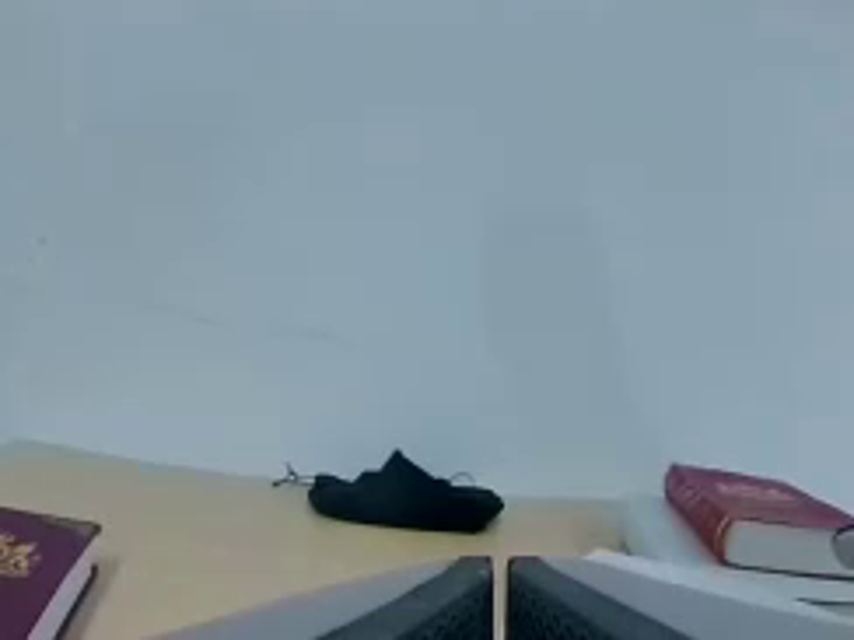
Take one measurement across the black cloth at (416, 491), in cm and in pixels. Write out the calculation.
True span ≈ 25.2 cm
Edges: (314, 482), (498, 499)
Span in pixels = √((498 − 314)² + (499 − 482)²) = 185 px
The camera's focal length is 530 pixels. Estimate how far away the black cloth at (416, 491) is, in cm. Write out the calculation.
Depth = focal length × true span ÷ span in pixels = 530 × 25.2 ÷ 185 = 72.2 cm
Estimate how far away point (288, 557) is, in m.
0.48
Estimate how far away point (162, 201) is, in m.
0.68
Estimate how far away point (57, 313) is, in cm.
62.6
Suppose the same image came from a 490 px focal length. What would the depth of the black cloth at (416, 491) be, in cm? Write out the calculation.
Depth = focal length × true span ÷ span in pixels = 490 × 25.2 ÷ 185 = 66.7 cm
